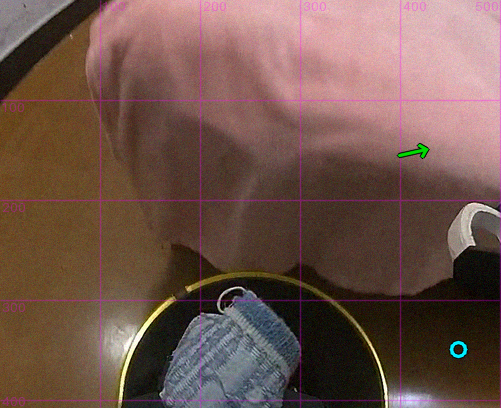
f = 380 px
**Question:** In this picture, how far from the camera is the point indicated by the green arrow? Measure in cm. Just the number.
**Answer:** 26.9

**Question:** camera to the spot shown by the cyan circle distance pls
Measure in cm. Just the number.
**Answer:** 57.1

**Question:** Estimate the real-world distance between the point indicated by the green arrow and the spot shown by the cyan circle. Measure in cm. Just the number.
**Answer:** 48.9

